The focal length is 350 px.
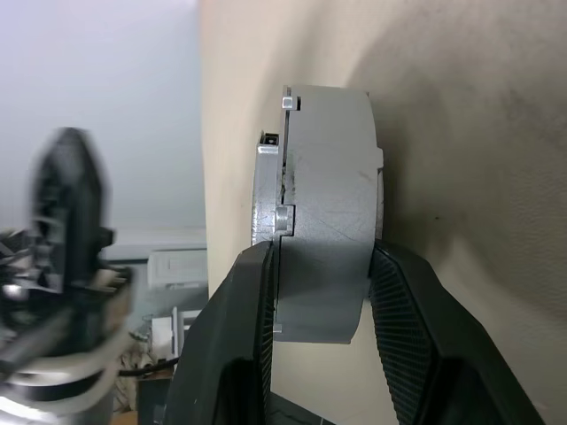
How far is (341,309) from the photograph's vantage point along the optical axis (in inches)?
3.72

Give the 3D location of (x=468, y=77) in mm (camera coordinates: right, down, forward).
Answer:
(50, -36, 92)

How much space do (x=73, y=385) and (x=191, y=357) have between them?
0.170 meters

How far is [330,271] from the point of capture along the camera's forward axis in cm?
8.9

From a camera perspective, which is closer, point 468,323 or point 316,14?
point 468,323

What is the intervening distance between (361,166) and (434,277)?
1.30 inches

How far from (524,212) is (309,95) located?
0.062 metres

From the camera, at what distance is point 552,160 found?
7.2 centimetres

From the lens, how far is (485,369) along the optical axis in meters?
0.057

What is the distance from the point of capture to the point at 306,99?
0.331 feet

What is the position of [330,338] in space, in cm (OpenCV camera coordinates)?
(1.5, 3.7, 10.3)

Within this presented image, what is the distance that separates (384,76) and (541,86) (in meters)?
0.059

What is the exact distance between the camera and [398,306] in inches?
2.89

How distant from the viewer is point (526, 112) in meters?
0.077

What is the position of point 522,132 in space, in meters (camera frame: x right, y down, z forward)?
(0.054, -0.018, 0.078)

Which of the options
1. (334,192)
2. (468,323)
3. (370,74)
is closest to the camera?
(468,323)

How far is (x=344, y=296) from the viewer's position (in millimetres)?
92

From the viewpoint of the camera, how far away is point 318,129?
3.74 inches

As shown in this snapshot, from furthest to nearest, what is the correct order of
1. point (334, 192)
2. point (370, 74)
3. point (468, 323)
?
1. point (370, 74)
2. point (334, 192)
3. point (468, 323)

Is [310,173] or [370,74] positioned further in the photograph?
[370,74]

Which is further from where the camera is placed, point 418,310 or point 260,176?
point 260,176

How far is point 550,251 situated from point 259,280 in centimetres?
6.2

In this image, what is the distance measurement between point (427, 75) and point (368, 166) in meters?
0.041
